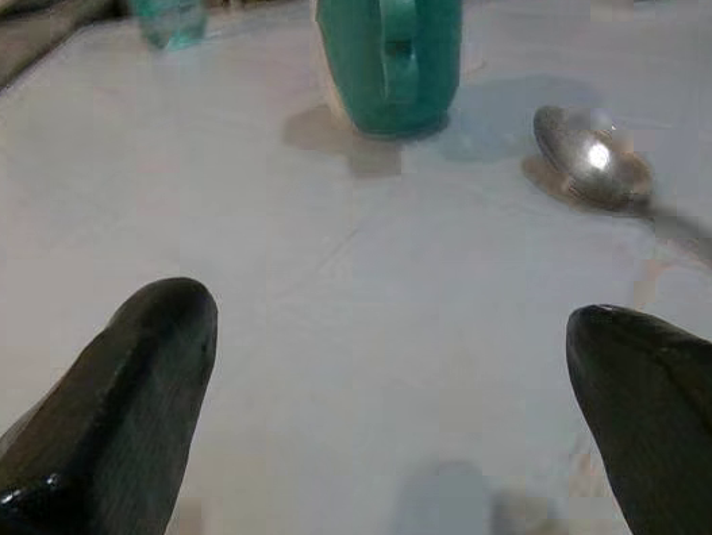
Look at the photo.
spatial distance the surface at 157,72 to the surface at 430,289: 0.370m
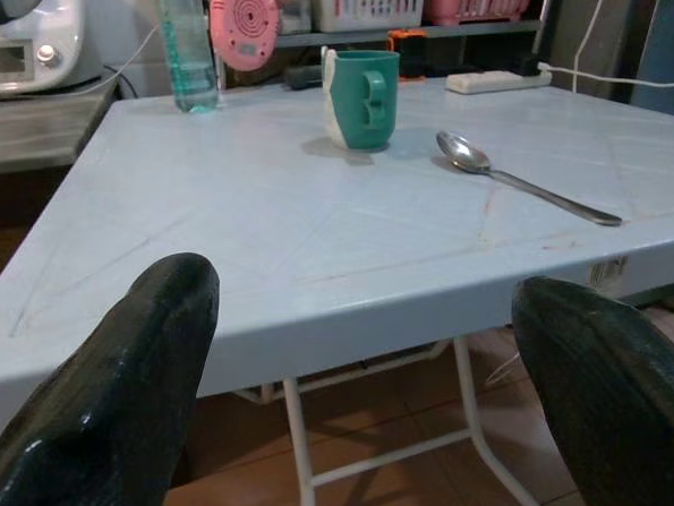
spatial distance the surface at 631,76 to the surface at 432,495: 0.913m
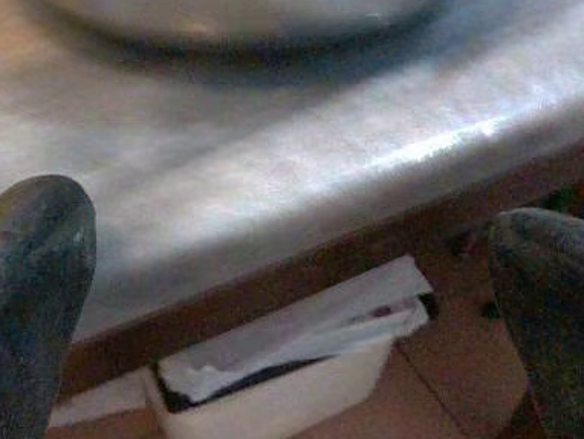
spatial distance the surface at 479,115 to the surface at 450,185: 0.020m
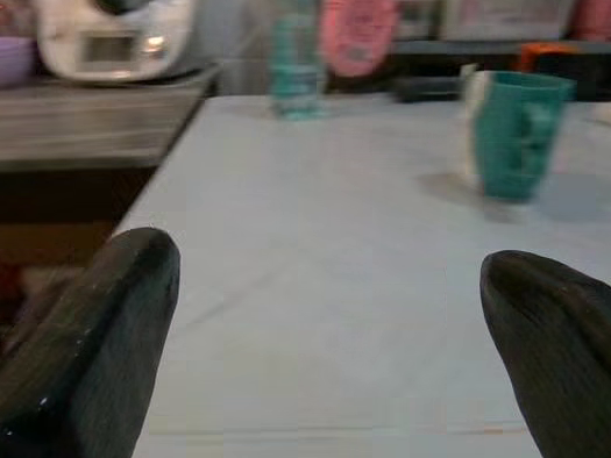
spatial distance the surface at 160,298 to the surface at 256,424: 0.120m
